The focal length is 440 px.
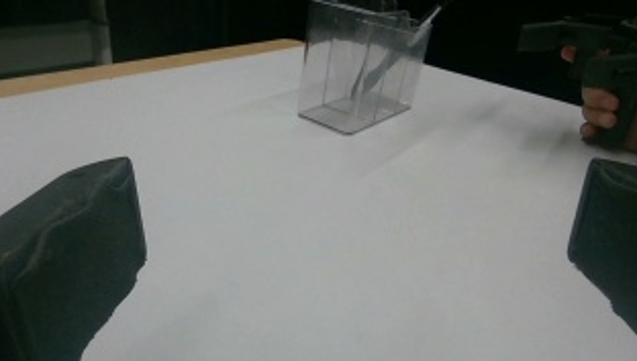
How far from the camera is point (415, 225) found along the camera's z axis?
0.278 m

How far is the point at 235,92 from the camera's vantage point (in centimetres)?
45.0

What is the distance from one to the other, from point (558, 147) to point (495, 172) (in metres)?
0.118

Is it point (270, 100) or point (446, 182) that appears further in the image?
point (270, 100)

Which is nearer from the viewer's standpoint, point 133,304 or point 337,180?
point 133,304

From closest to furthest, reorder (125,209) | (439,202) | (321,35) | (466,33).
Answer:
(125,209) → (439,202) → (321,35) → (466,33)

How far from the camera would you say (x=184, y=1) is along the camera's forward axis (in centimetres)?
236.2

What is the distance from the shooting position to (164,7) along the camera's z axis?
2278 mm

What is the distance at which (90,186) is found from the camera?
2.72 inches

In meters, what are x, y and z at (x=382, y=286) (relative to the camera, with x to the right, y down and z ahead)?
(0.033, 0.054, 0.225)

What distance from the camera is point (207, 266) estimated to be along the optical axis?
0.221 metres

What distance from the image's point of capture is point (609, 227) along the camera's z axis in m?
0.078

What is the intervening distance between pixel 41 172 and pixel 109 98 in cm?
13.5

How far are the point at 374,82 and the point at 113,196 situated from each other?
335 millimetres

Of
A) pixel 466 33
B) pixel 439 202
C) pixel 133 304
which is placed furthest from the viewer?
pixel 466 33

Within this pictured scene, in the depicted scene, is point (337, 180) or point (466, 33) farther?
point (466, 33)

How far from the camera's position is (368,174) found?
33.1 cm

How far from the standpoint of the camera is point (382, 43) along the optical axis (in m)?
0.369

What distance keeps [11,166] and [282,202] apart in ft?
0.553

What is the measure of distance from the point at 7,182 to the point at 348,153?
0.228m

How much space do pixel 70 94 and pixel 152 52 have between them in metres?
2.138

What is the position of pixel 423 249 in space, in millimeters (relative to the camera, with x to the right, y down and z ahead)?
(61, 41, 257)

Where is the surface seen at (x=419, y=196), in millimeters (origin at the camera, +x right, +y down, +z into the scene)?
(71, 12, 310)
